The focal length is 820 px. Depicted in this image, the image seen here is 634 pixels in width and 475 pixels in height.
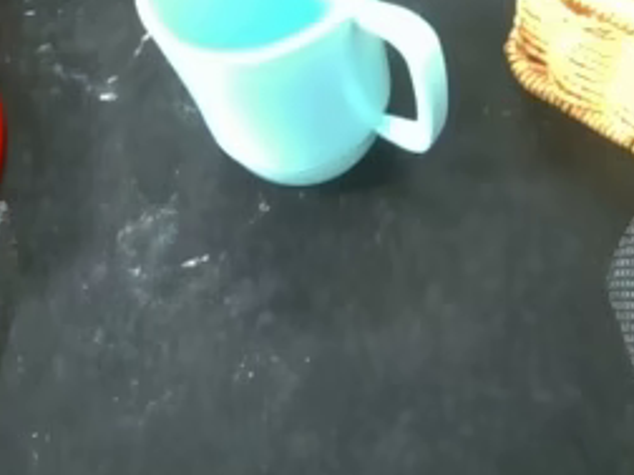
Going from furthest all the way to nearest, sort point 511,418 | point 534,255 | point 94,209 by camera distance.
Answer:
1. point 94,209
2. point 534,255
3. point 511,418

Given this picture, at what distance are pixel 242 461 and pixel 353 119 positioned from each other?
0.430ft

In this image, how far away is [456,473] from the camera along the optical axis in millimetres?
280

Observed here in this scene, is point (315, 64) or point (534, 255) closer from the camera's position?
point (315, 64)

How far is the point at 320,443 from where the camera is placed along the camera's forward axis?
11.56 inches

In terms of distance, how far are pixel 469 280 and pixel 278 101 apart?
99 mm

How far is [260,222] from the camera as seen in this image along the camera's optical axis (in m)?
0.34

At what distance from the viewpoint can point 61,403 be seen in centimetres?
31.9

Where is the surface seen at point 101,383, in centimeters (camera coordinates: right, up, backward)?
(-8.7, -5.9, -32.0)

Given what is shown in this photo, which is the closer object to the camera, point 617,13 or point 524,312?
point 617,13

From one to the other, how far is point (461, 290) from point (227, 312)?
0.09 meters

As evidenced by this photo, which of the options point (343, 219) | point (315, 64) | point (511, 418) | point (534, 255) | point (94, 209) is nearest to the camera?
point (315, 64)

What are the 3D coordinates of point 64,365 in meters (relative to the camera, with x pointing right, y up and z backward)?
(-0.104, -0.053, -0.326)

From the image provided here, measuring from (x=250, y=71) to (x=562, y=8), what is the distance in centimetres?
11.2

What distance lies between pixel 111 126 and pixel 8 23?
97mm

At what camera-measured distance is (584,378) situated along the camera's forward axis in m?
0.29

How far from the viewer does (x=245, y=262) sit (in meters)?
0.33

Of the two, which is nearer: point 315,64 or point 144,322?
point 315,64

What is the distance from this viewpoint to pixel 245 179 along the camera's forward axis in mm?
348

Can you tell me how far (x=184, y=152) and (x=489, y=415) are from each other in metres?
0.17

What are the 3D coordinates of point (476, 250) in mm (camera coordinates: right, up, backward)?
(59, -5, -314)

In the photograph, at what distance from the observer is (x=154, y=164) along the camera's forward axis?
360 millimetres

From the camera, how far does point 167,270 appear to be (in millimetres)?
337
